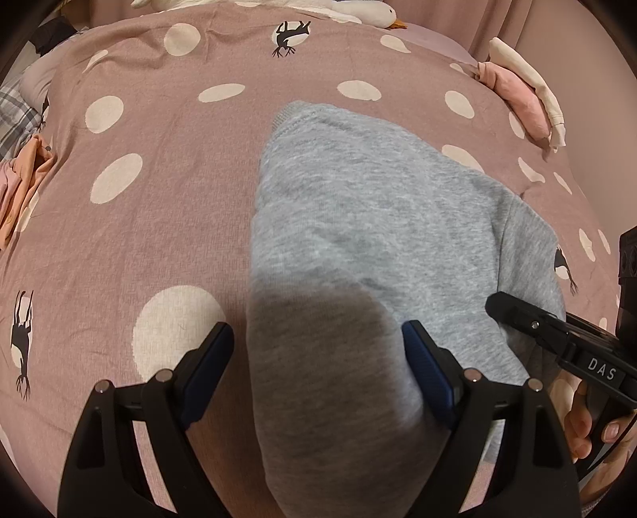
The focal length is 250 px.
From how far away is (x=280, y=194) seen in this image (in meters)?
0.111

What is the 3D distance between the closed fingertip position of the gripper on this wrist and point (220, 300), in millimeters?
58

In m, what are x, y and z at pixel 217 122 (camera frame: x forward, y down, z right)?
(0.220, -0.151, -0.111)

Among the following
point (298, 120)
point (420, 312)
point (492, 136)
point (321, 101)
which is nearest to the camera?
point (420, 312)

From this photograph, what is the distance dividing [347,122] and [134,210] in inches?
6.87

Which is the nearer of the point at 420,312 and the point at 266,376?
the point at 266,376

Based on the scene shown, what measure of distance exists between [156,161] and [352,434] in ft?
0.844

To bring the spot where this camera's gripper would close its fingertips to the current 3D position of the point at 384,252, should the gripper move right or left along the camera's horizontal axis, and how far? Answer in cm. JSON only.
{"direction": "right", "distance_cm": 2.8}

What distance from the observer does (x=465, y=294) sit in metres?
0.125

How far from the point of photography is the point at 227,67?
0.278 metres

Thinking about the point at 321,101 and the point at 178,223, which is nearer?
the point at 178,223

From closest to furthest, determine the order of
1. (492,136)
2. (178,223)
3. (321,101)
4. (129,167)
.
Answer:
(178,223) → (129,167) → (321,101) → (492,136)

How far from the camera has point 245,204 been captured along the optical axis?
0.553 ft

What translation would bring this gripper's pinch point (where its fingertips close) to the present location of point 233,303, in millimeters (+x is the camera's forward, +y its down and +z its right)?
(3, -11, -48)

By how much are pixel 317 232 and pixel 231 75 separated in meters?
0.351

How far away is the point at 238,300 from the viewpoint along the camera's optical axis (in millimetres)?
134

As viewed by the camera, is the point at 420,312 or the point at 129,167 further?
the point at 129,167

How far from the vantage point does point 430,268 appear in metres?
0.117

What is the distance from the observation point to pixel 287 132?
130 millimetres

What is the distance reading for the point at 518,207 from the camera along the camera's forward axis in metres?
0.119

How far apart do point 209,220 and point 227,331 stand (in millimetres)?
88

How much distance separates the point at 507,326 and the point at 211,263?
19.5cm

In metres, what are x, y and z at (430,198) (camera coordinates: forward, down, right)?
(0.128, -0.036, 0.065)

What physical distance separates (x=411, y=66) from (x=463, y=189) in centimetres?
36.1

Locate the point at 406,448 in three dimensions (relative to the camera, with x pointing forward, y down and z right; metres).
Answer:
(0.066, 0.069, 0.033)

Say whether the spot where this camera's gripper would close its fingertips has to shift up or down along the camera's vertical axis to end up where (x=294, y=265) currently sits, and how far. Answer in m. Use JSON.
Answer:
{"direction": "up", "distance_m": 0.033}

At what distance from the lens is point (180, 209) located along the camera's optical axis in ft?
0.526
